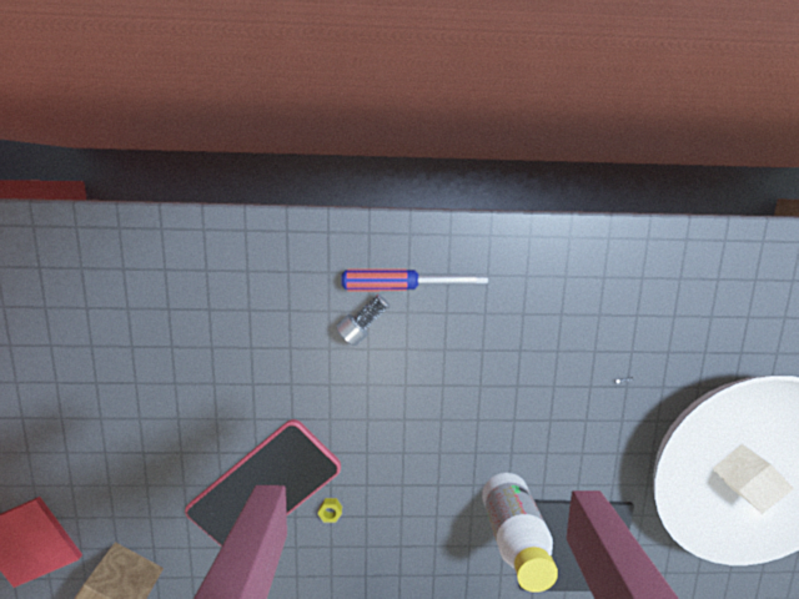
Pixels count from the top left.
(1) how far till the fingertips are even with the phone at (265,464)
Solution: 0.269 metres
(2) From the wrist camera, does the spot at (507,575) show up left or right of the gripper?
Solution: right
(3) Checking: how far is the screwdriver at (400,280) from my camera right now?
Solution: 0.398 metres
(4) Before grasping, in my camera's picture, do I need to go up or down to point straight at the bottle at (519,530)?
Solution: down
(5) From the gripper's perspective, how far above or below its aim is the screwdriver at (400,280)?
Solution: 0.017 metres up
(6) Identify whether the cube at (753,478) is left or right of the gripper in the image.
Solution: right
